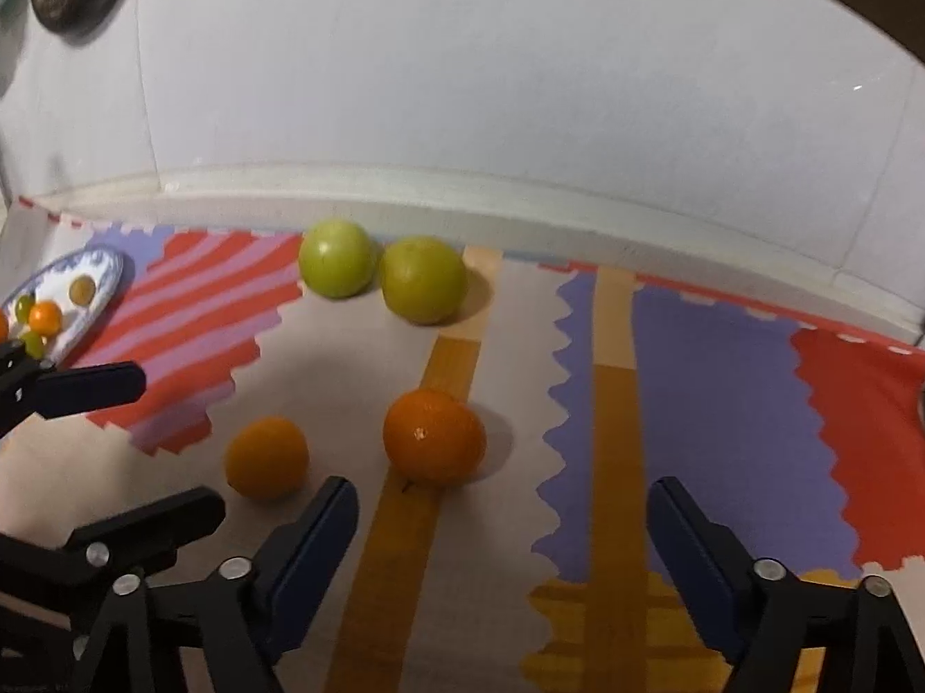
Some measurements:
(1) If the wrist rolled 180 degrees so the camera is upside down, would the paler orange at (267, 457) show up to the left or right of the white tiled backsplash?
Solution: right
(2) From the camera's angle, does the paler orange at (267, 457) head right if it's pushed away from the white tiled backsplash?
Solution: no
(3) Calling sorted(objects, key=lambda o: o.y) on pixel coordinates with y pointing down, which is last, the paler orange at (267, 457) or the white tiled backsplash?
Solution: the paler orange
